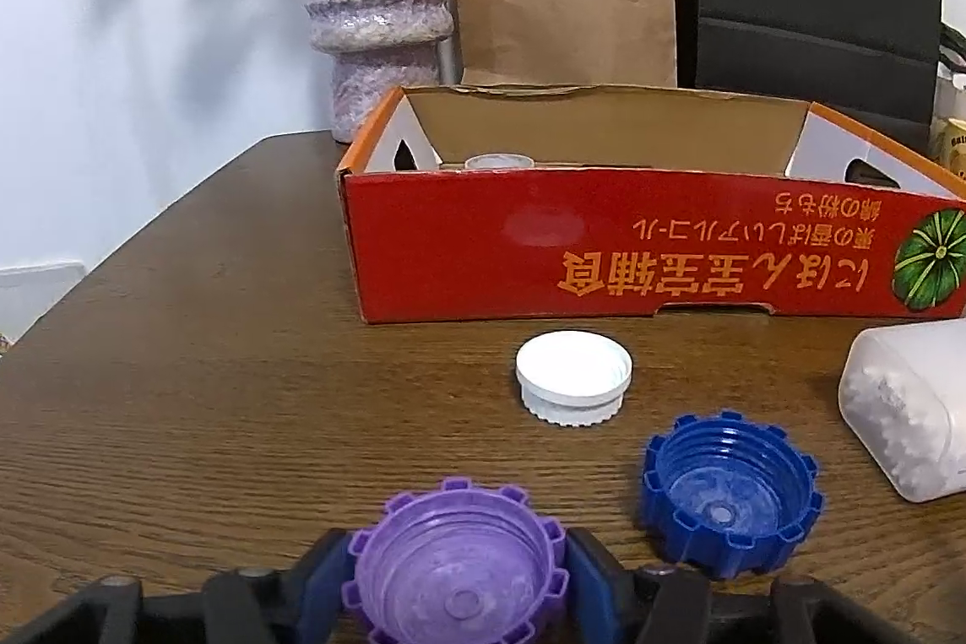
If a sheet were pulled sideways across the picture so it covered the white cap at pixel [572, 375] before the blue cap at pixel [732, 500], which side would it come from, left or right?
=> left
If the camera were focused on the white cap at pixel [572, 375], would switching to the purple cap at pixel [455, 588] mean focusing nearer?
=> yes
Nudge the blue cap at pixel [732, 500] a little rightward in the picture: are the white cap at pixel [572, 375] and the blue cap at pixel [732, 500] then further apart or closer together?
=> further apart
